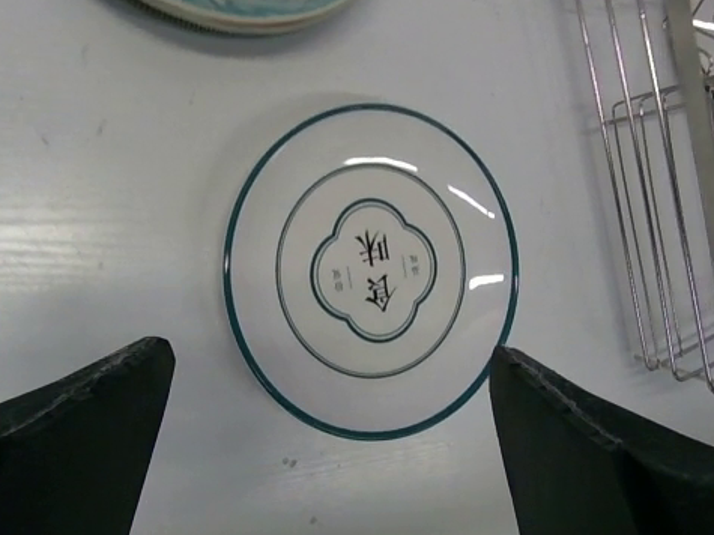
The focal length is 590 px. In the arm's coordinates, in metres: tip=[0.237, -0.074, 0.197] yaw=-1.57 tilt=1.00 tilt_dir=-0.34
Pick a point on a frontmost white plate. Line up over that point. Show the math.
Frontmost white plate: pixel (372, 260)
Going straight down, the gripper lands at: (179, 328)
Offset right in the image ~ 0.116 m
Offset up in the image ~ 0.042 m
Image right, in the arm's axes = (cos(yaw), sin(yaw)) = (cos(-1.57), sin(-1.57)) = (0.001, -1.000)
Image up, in the arm's axes = (-sin(yaw), cos(yaw)) = (1.000, 0.001)
Move = offset right * image right + offset up * image up = 0.116 * (0.001, -1.000) + 0.042 * (1.000, 0.001) = (0.042, -0.116) m
Goal = tip + move = (0.237, -0.074) + (0.042, -0.116) = (0.279, -0.190) m
Length of the move = sqrt(0.042**2 + (-0.116)**2) = 0.123 m
Already lined up (within 0.02 m)? 0.123 >= 0.02, so no
